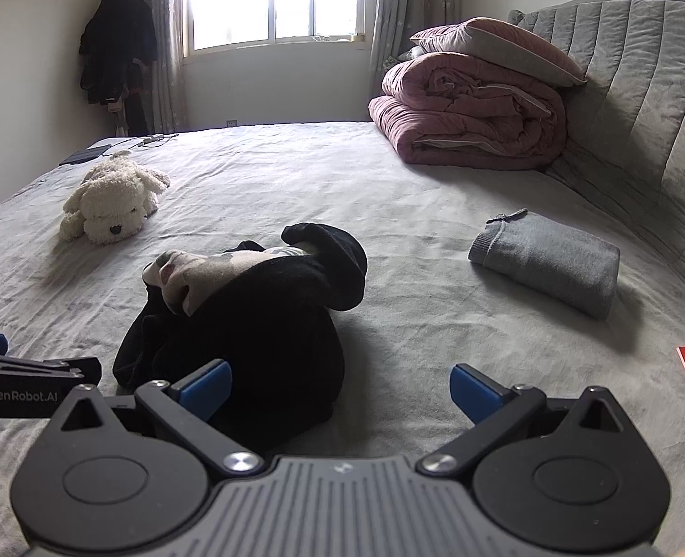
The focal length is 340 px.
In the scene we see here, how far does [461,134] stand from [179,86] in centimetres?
221.5

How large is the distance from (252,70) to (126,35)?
3.343 ft

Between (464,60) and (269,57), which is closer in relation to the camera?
(464,60)

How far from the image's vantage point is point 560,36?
2.455 ft

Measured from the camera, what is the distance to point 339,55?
6.587ft

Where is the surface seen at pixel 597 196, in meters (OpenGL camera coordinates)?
(0.590, 0.191, -0.605)

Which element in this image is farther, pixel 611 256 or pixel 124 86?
pixel 124 86

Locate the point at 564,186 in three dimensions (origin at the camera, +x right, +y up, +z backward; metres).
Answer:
(0.561, 0.235, -0.703)

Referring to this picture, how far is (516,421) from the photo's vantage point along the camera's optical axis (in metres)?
0.068

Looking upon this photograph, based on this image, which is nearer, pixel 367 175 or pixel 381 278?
pixel 381 278

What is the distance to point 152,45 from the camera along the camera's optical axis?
169.3 cm

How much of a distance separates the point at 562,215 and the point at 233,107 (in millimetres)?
2364

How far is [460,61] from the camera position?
2.324 ft

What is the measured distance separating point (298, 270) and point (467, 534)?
20.4cm

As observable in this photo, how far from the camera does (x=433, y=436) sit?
8.63 inches

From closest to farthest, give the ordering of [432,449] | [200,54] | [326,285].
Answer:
[432,449], [326,285], [200,54]

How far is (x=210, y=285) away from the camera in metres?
0.199

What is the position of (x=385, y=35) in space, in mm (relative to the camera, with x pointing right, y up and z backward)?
(284, 1591, -1789)

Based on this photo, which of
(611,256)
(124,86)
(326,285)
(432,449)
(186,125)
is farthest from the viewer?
(186,125)

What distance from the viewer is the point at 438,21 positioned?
1.774 metres

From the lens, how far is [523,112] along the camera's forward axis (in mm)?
746

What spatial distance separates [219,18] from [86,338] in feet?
8.869

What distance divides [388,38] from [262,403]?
2.320m
